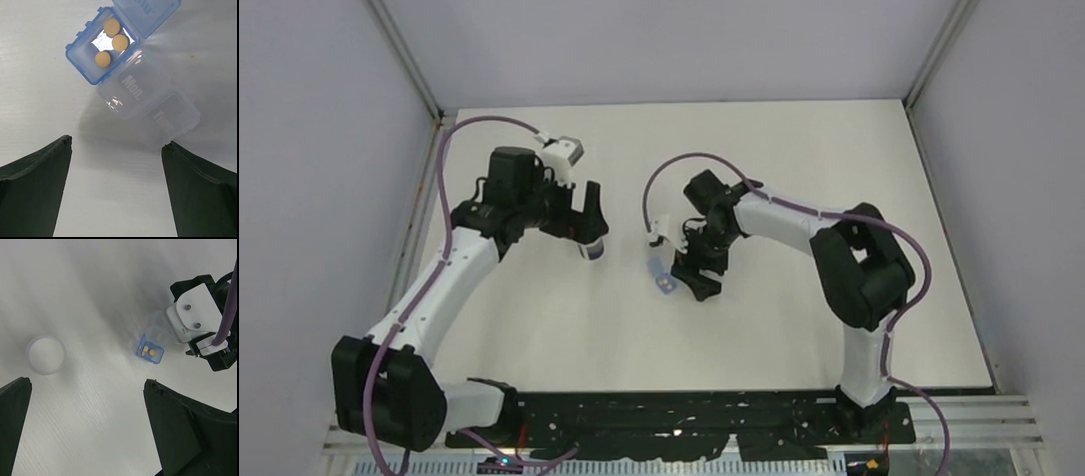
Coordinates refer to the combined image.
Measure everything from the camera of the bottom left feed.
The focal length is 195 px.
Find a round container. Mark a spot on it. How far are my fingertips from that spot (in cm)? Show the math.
Where the fingertips would meet: at (87, 382), depth ≈ 14.9 cm
Round container: at (45, 354), depth ≈ 21.3 cm
Forward = object depth − fingertip depth = 21.3 − 14.9 = 6.4 cm
Right of the fingertips ≈ -4.7 cm
Down from the fingertips ≈ -2.2 cm
Distance = √(forward² + right² + down²) = √(6.4² + (-4.7)² + (-2.2)²) = 8.2 cm
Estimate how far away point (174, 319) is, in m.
0.188
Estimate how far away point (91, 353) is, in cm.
31.8
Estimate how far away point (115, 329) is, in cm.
32.8
